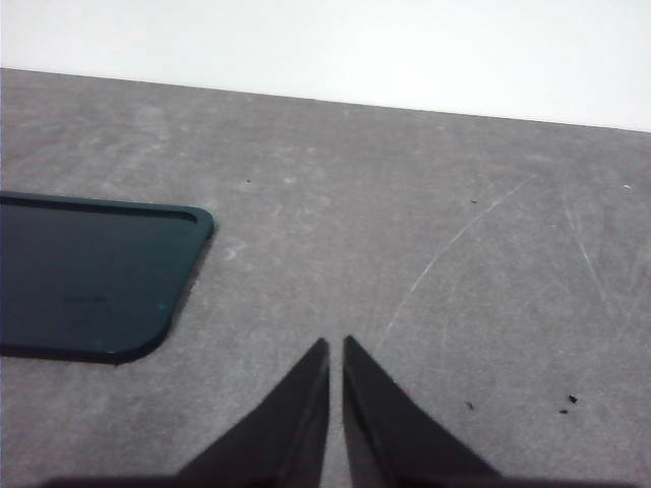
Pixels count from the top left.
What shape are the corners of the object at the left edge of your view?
Rounded
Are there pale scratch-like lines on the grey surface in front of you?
Yes, there are pale lines on the right side of the grey surface.
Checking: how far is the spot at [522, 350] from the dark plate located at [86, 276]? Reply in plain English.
The vector from the spot at [522, 350] to the dark plate located at [86, 276] has a length of 29 centimetres.
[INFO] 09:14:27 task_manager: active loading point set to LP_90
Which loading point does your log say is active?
The active loading point is LP_90.
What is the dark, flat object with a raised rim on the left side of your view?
A tray
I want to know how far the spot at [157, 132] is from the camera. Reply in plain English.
From where the picture was taken, the spot at [157, 132] is about 53 centimetres away.
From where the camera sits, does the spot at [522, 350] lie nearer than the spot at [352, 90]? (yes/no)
yes
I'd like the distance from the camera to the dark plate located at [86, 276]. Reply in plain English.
The camera is separated from the dark plate located at [86, 276] by 31 centimetres.
